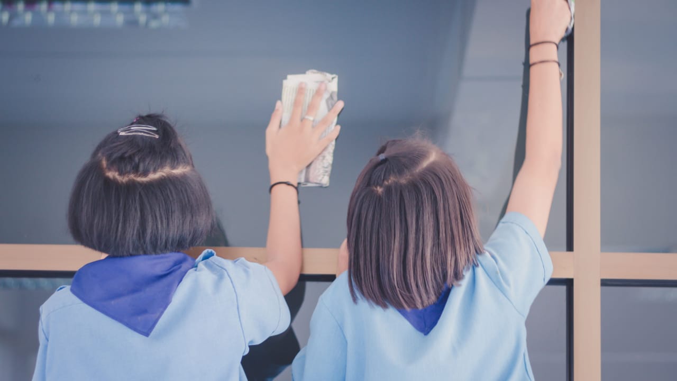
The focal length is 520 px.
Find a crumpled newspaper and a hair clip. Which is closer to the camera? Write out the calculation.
Crumpled newspaper: pixel (326, 105), depth ≈ 84.7 cm
Hair clip: pixel (139, 130), depth ≈ 70.0 cm
Compare the depths: 70.0 < 84.7
Closer to the camera: hair clip
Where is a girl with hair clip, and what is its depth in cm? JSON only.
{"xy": [152, 267], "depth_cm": 66.5}
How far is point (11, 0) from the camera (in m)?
0.92
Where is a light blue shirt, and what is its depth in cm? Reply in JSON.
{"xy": [456, 334], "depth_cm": 65.1}
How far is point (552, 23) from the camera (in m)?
0.80
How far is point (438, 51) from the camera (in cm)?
85.2
